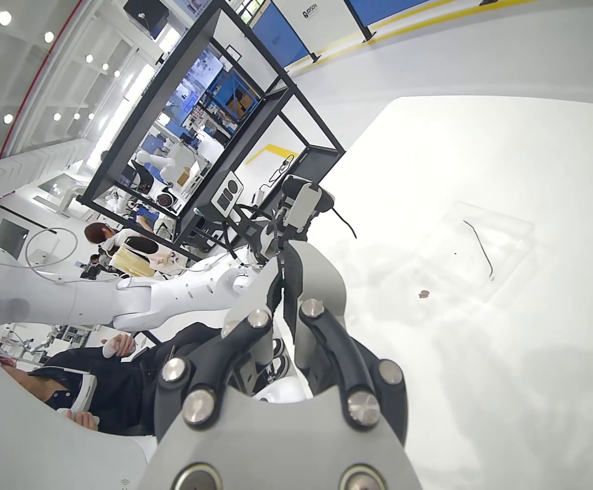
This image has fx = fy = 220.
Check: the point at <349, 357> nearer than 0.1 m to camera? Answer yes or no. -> Yes
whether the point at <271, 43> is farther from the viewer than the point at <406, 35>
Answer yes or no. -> Yes
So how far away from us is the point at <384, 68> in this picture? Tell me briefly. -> It's roughly 2.07 m from the lens.
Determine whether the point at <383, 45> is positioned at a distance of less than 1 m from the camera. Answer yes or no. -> No
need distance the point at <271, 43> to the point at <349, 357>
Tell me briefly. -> The distance is about 5.39 m.
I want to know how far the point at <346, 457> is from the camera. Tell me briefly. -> Approximately 0.05 m.
